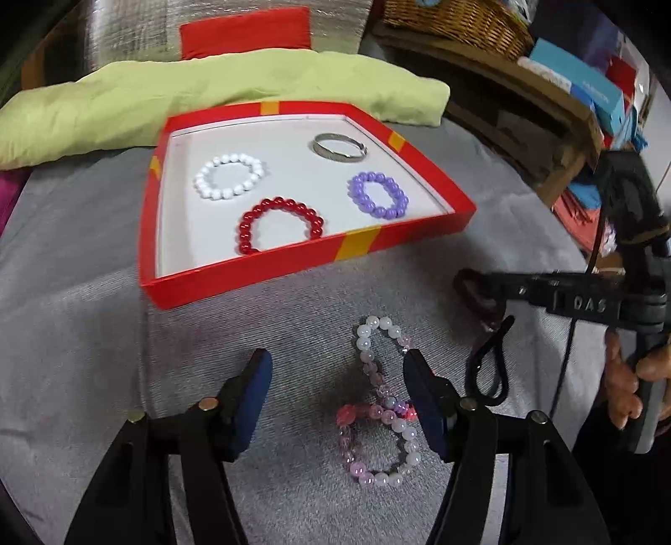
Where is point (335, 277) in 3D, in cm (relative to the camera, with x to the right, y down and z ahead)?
(0.0, -0.7, 16.9)

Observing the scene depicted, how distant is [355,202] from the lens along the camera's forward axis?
0.686 ft

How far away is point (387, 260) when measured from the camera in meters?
0.186

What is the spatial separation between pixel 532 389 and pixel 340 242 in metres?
0.187

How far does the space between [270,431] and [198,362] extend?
53 millimetres

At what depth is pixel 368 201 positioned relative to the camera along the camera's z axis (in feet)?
0.666

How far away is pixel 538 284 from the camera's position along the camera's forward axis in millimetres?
127

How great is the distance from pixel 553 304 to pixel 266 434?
0.165m

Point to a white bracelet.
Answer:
(230,176)

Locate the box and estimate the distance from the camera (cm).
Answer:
[269,273], 15.4 cm

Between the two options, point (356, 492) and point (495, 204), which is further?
point (495, 204)

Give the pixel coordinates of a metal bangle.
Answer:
(340, 147)

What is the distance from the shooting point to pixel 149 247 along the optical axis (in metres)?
0.137

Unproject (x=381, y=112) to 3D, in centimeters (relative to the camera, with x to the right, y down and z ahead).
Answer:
(8.0, -30.0, 36.3)

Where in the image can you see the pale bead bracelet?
[384,403]

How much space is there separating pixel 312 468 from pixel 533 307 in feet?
0.751

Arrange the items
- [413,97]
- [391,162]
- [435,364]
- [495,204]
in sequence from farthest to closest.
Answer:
1. [413,97]
2. [495,204]
3. [391,162]
4. [435,364]

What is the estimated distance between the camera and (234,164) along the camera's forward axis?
0.219 meters

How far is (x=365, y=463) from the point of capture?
0.356ft

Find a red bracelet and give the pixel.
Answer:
[280,224]

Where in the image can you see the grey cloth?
[84,294]

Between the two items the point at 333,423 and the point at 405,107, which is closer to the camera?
the point at 333,423

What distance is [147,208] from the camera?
0.480 feet
